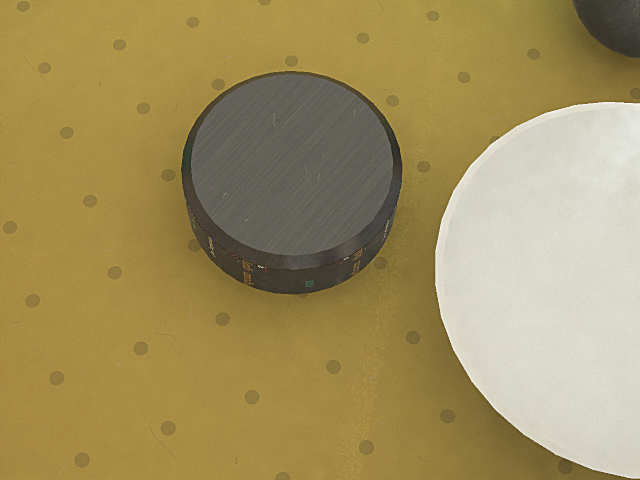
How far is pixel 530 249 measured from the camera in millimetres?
450

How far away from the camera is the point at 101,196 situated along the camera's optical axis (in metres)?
0.459

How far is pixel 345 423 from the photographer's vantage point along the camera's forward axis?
0.425m

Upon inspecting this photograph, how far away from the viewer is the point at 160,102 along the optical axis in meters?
0.476

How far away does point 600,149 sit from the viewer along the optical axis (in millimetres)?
448

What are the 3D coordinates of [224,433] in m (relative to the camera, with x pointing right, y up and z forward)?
(-0.036, -0.073, 0.422)

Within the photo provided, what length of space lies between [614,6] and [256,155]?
155 mm

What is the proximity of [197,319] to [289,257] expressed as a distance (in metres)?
0.051

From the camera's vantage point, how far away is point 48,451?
41.8 cm

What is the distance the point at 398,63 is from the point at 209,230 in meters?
0.125

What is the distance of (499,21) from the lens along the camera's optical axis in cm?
49.7

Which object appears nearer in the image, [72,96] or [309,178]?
[309,178]

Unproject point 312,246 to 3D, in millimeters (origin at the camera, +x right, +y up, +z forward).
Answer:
(-3, -2, 415)

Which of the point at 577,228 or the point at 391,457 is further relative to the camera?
the point at 577,228

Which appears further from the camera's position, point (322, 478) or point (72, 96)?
point (72, 96)

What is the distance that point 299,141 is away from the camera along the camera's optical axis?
0.432m

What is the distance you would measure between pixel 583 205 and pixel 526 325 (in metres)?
0.057

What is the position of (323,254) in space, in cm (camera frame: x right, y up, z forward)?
(0.1, -0.5, 41.5)

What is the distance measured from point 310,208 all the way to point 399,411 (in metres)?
0.084

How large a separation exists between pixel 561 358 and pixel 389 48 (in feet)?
0.506

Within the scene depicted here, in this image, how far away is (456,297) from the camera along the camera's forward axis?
1.378 feet
